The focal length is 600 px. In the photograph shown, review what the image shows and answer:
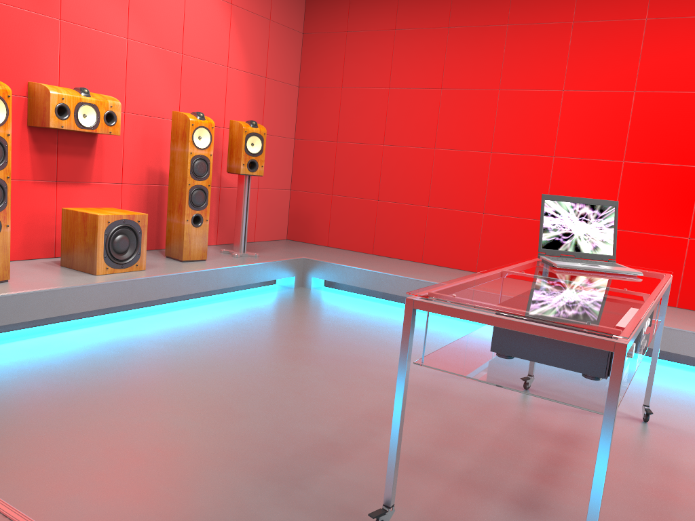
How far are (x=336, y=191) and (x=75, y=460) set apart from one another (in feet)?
13.4

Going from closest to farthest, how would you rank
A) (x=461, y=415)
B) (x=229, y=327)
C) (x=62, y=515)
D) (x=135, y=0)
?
(x=62, y=515)
(x=461, y=415)
(x=229, y=327)
(x=135, y=0)

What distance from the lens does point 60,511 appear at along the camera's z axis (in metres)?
1.66

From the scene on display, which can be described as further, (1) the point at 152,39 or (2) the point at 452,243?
(2) the point at 452,243

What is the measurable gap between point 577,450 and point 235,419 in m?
1.34

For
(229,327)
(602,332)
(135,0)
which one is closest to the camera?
(602,332)

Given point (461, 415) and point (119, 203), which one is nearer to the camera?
point (461, 415)

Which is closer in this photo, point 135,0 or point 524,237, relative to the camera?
point 135,0

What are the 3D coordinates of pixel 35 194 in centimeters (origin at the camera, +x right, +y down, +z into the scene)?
(-196, -41, 377)

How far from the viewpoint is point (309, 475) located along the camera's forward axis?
77.6 inches

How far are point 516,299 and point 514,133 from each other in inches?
135

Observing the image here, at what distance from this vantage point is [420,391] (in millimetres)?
2849

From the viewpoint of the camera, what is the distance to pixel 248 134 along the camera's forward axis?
180 inches

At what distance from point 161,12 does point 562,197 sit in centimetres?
324

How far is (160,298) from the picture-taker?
12.3 ft

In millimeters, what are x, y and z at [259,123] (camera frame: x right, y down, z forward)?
(-796, -1245, 5451)

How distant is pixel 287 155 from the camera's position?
5.87 metres

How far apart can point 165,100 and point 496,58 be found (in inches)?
103

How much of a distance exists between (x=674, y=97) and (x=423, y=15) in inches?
82.8

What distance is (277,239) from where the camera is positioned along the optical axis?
594 cm

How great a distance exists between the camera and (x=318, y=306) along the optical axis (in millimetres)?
4369

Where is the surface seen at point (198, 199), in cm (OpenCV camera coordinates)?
(-105, -43, 423)

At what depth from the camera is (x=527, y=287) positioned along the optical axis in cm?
188
